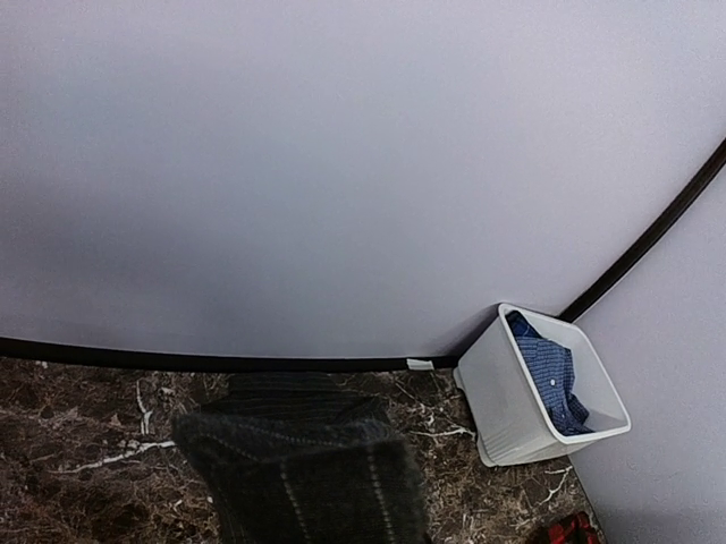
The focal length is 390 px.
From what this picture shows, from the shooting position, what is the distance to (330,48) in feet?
0.87

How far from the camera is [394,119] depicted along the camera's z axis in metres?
0.33

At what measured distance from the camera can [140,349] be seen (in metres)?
0.46

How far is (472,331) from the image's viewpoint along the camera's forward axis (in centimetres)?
73.5

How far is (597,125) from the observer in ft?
1.34

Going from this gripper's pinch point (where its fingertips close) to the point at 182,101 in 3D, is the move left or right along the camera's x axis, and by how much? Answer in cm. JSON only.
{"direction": "left", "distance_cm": 13.4}

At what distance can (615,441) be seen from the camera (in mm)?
696

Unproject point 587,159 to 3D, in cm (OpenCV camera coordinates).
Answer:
(32.0, -15.6, 45.2)

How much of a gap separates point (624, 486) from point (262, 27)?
40.88 inches

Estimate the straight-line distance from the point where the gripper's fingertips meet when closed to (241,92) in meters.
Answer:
0.28

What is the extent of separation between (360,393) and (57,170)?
506 millimetres

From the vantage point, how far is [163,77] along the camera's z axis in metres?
0.24

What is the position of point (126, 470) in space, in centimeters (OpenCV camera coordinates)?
(-25.0, 21.7, 34.0)

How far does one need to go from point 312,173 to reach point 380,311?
27.2 centimetres

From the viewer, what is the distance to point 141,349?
18.30 inches

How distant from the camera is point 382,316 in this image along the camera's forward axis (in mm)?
583

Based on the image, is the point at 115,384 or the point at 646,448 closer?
the point at 115,384

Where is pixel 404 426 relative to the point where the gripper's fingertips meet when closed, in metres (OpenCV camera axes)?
(0.079, 0.189, 0.491)

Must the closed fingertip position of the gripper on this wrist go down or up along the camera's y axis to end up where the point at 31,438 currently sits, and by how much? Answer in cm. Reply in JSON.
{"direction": "down", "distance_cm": 12.7}

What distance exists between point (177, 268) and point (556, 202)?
1.652 feet

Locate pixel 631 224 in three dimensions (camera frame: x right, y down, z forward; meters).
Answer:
(0.561, -0.098, 0.644)

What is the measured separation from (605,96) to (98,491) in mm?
736

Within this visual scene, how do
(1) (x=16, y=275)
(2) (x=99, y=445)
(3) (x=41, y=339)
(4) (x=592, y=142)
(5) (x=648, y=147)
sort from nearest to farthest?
(1) (x=16, y=275) < (2) (x=99, y=445) < (3) (x=41, y=339) < (4) (x=592, y=142) < (5) (x=648, y=147)

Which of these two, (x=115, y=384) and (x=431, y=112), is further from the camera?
(x=115, y=384)

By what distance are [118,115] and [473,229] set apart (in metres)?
0.42

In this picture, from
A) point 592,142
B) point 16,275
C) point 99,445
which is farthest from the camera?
point 592,142
